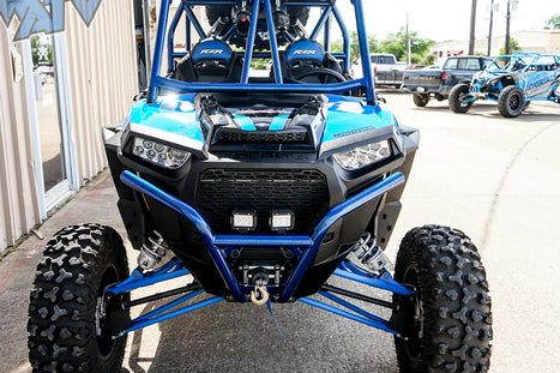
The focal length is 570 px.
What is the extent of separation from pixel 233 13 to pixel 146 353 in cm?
288

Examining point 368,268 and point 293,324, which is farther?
point 293,324

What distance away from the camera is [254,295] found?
2.50 m

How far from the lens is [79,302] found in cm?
249

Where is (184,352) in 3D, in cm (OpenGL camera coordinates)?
(-53, -92, -317)

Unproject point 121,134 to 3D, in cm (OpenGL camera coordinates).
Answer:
(-76, 25, -273)

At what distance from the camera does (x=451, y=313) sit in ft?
8.25

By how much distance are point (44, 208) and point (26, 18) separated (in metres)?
1.84

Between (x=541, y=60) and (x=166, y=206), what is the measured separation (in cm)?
1598

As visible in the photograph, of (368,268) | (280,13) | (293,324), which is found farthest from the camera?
(280,13)

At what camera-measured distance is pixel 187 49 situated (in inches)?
231

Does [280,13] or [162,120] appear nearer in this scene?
[162,120]

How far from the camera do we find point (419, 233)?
2.89m

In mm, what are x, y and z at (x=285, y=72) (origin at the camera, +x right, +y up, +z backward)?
(39, 750, -3769)

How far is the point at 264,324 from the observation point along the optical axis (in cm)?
353

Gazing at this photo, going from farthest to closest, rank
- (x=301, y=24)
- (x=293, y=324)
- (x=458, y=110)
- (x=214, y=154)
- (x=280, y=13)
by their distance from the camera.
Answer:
(x=458, y=110) > (x=301, y=24) > (x=280, y=13) > (x=293, y=324) > (x=214, y=154)

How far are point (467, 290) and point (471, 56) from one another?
17951 millimetres

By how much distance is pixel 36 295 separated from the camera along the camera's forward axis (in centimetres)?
250

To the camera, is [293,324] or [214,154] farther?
[293,324]

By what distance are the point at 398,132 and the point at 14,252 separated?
3.46 m

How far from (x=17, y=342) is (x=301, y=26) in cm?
396

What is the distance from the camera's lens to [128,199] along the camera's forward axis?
9.25 ft

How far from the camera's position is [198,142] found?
2449 mm
